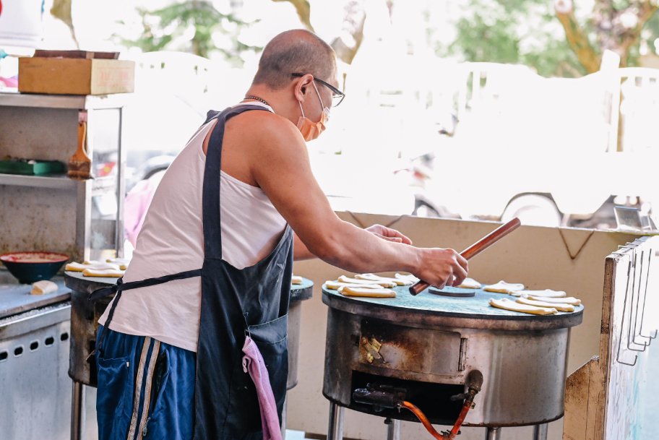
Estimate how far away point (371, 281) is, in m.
3.387
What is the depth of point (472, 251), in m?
2.852
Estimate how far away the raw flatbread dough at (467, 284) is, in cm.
344.5
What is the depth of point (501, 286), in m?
3.430
